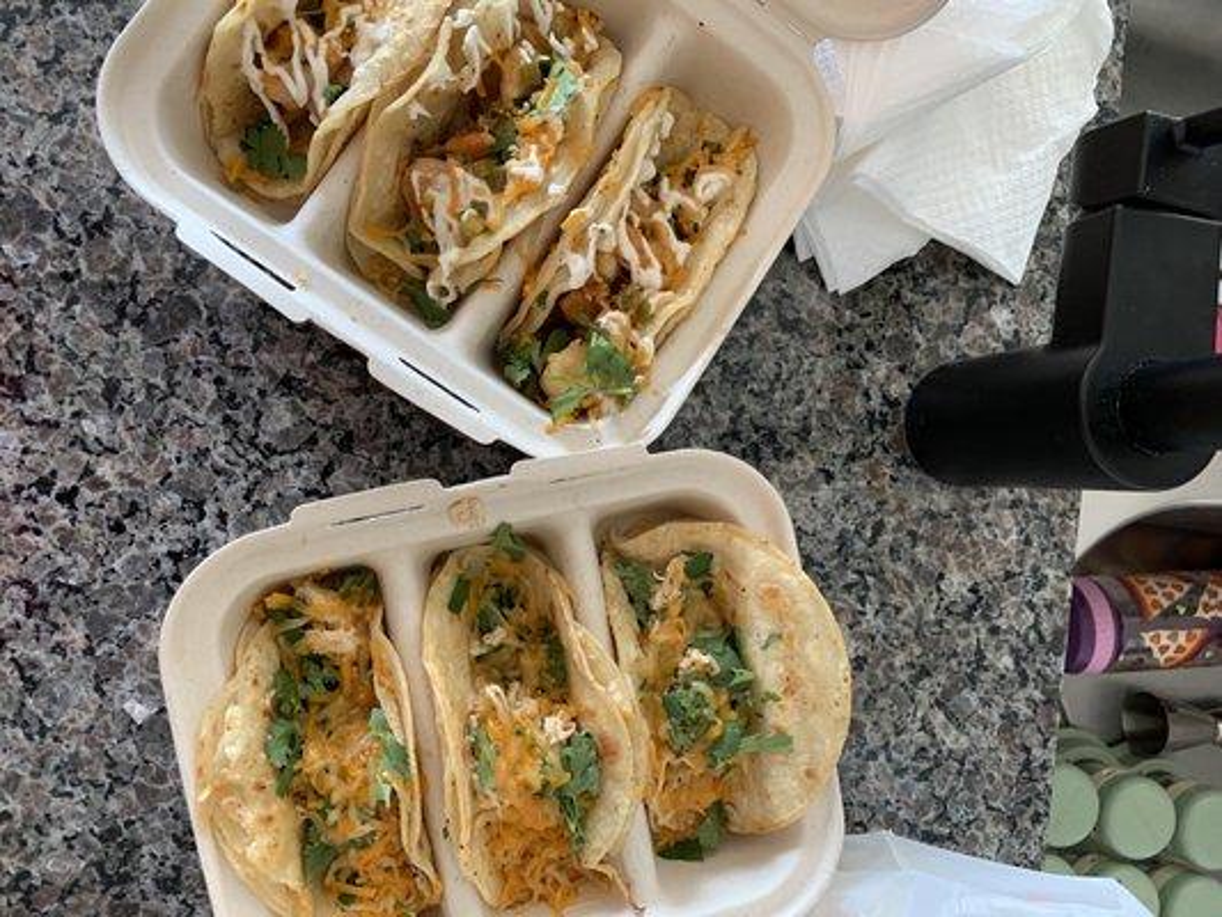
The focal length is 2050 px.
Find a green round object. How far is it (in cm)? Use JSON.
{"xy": [1071, 805], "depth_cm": 99.3}
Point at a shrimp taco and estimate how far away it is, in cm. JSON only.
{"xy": [526, 727], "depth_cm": 70.0}
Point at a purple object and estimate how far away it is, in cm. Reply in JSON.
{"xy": [1092, 629], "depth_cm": 93.5}
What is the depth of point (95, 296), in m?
0.759
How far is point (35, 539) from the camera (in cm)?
75.5
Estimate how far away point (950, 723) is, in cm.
86.7
